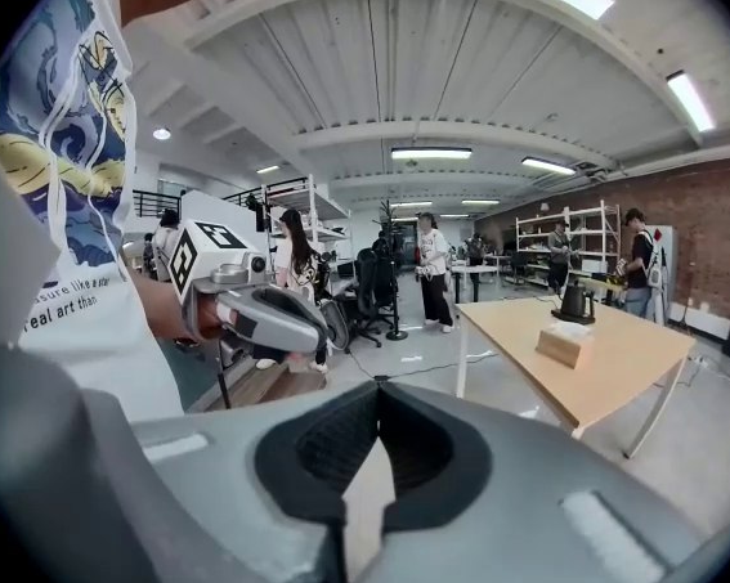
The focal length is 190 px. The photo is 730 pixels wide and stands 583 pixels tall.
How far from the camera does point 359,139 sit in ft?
7.180

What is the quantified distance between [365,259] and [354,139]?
1689 mm

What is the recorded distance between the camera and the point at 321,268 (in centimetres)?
158.8

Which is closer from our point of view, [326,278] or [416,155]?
[326,278]

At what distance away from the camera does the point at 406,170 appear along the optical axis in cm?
368.8

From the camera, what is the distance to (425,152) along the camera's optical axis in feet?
7.434

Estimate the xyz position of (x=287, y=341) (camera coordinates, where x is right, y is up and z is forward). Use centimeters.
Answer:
(-6.3, -4.1, 15.3)

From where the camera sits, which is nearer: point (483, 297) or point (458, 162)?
point (458, 162)

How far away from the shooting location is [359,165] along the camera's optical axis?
3.383 m

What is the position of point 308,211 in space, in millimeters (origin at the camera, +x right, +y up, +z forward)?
(-881, 1218, 2807)

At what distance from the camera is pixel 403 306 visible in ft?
12.410

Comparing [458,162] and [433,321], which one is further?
[458,162]

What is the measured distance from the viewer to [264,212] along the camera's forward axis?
1927 mm

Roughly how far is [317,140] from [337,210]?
105.6 centimetres

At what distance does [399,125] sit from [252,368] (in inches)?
128.00

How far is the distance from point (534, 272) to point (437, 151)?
14.300ft

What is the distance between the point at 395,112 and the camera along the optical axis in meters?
1.850

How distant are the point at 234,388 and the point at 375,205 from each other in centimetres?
563.3

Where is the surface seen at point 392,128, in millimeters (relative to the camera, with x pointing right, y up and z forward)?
(318, 2129, 2046)

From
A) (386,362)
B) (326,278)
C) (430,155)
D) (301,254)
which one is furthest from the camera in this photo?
(430,155)

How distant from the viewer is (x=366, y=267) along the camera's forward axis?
2022 millimetres

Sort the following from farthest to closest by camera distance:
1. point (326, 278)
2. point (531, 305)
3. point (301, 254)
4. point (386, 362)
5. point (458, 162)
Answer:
point (458, 162)
point (386, 362)
point (326, 278)
point (301, 254)
point (531, 305)

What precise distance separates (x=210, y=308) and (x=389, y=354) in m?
2.091
